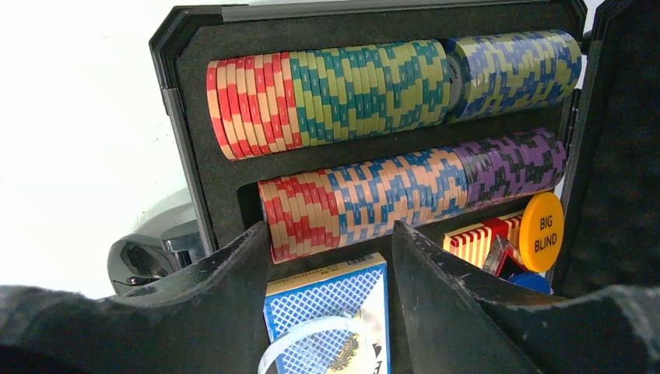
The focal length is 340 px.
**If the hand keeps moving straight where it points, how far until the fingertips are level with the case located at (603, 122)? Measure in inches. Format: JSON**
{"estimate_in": 2.8}

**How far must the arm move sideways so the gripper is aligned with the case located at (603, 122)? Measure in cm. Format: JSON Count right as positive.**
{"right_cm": 15.8}

